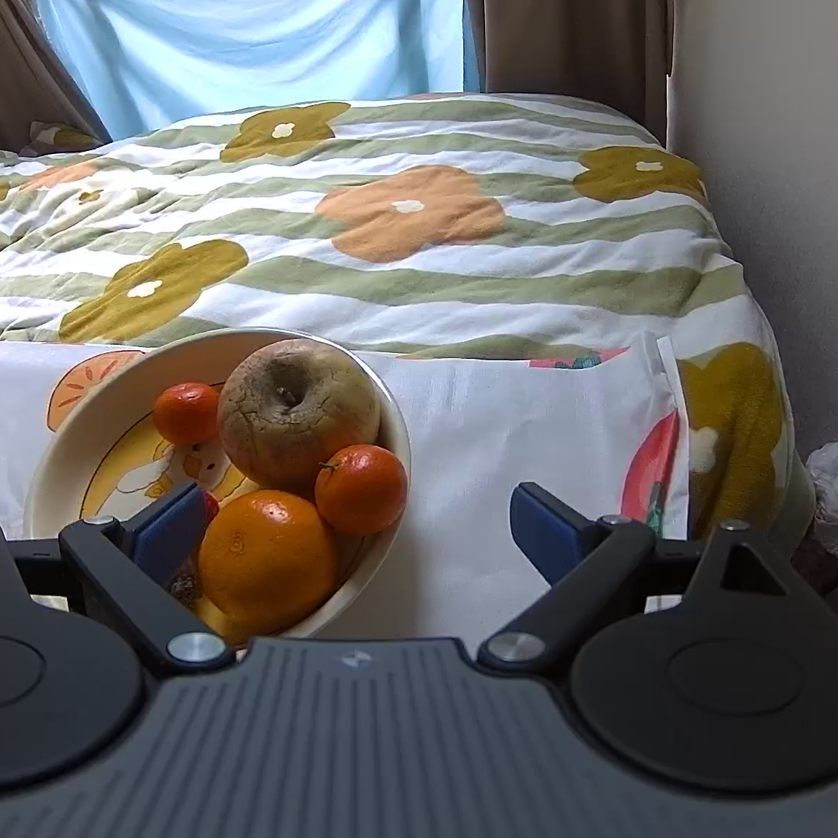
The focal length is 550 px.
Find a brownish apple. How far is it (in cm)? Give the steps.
Location: (300, 401)
Edge pixels: (231, 461), (357, 363)
Apparent size = √((357 − 231)² + (461 − 363)²) = 160 px
Real size ≈ 6.9 cm
Depth = focal length × real size / apparent size = 550 × 6.9 / 160 = 23.7 cm
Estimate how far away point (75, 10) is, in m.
1.275
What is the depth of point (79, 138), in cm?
150.0
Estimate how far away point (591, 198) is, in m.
0.739
